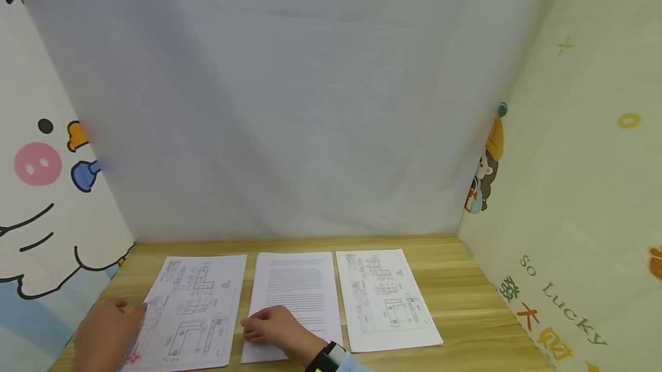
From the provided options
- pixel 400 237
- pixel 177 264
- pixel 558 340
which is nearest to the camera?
pixel 558 340

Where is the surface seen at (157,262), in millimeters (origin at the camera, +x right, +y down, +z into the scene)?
(-485, 229, 719)

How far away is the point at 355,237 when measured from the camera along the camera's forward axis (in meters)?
0.822

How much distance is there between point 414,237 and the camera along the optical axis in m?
0.876

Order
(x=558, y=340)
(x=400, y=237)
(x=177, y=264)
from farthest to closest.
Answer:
(x=400, y=237), (x=177, y=264), (x=558, y=340)

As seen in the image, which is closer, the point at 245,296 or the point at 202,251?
the point at 245,296

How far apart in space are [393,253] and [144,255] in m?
0.716

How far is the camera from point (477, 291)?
72.1 cm

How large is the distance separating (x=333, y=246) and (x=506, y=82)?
0.684 metres

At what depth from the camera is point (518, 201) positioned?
65.4 centimetres

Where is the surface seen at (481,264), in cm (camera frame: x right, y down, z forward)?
(43.8, 25.7, 79.2)

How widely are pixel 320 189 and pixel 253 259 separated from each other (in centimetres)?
29.2

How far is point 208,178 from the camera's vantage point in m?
0.668

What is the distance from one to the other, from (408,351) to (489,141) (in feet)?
2.074

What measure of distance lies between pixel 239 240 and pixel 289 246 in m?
0.143

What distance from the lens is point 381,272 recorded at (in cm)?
75.1

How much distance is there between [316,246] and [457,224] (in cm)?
49.1

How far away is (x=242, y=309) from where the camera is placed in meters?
0.624

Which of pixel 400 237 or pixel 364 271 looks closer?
pixel 364 271

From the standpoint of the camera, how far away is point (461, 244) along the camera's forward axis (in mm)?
868

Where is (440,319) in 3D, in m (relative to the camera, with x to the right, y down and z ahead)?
(0.255, 0.356, 0.638)

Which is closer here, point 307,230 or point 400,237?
point 307,230

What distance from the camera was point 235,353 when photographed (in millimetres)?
547
